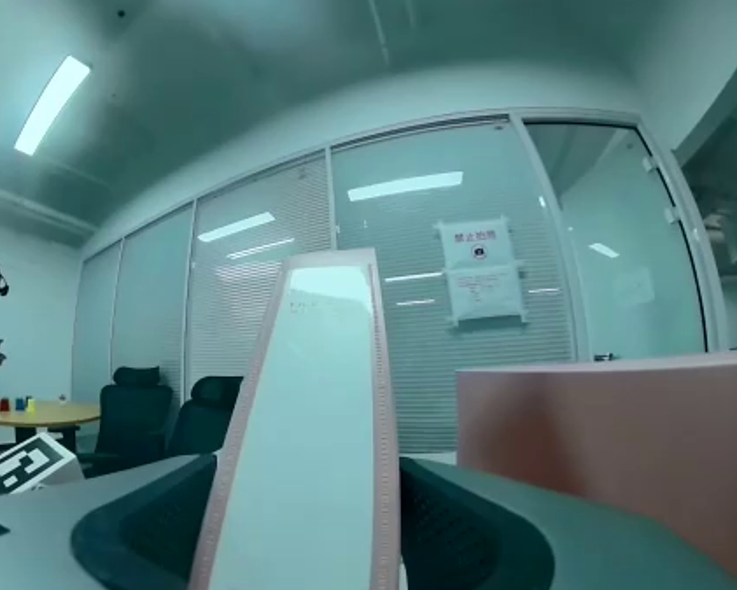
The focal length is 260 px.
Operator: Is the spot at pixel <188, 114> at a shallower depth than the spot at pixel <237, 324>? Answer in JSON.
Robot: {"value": false}
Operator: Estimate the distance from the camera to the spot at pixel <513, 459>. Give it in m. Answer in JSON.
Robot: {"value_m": 0.14}
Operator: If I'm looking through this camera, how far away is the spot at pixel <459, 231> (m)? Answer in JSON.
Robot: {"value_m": 1.29}
